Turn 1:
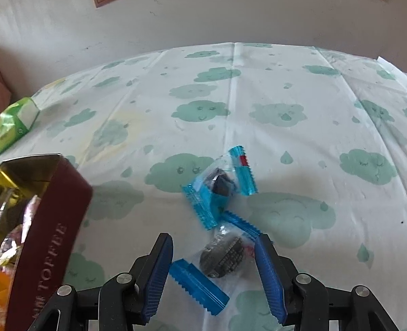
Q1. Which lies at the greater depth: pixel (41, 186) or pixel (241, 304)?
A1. Pixel (41, 186).

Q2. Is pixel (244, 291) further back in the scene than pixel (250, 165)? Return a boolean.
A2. False

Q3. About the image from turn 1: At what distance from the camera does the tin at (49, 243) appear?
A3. 124 millimeters.

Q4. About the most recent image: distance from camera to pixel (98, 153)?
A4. 226 millimeters.

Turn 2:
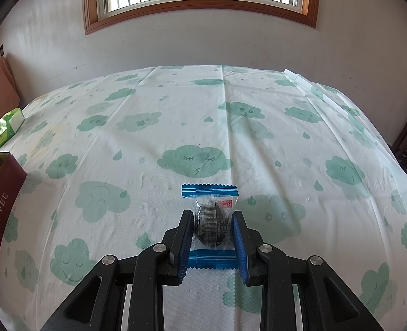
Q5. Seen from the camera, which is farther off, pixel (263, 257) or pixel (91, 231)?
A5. Pixel (91, 231).

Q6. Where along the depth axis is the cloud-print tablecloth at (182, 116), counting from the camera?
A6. 226 millimeters.

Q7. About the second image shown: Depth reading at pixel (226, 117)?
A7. 223 millimeters.

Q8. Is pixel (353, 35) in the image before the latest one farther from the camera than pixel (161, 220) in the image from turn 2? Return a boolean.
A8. True

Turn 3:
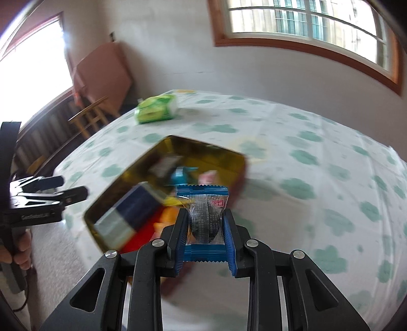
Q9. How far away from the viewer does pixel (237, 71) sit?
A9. 1062 millimeters.

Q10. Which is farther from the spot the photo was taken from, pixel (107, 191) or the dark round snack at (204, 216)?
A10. Pixel (107, 191).

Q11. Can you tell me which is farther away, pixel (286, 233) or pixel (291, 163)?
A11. Pixel (291, 163).

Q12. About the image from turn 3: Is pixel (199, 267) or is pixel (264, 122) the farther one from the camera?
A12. Pixel (264, 122).

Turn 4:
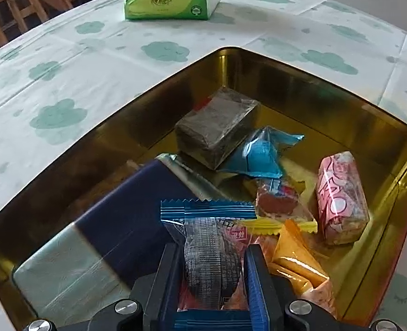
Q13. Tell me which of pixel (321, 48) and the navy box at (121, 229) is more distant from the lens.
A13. Pixel (321, 48).

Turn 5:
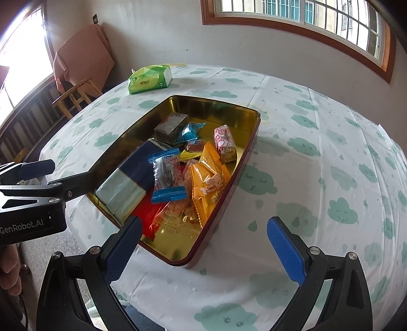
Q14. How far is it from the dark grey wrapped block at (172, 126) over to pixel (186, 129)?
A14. 25 millimeters.

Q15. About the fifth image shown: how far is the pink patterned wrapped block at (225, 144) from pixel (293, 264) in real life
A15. 168 millimeters.

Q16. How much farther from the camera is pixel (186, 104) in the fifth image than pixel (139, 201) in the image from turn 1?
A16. 109 millimeters.

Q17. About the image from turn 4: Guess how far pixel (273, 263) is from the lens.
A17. 117 millimeters.

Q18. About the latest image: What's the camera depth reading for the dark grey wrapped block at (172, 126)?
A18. 247 millimeters.

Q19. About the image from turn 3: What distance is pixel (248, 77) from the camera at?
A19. 1038 millimeters.

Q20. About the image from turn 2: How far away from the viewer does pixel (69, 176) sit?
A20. 158 millimeters.

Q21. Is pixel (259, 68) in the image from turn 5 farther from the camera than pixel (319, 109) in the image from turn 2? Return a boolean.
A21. True

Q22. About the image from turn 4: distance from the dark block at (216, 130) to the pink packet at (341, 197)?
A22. 91 millimeters.

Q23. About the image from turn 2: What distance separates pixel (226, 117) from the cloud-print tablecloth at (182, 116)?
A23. 60 millimeters.

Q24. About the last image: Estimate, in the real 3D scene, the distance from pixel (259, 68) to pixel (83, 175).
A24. 1281 millimeters.

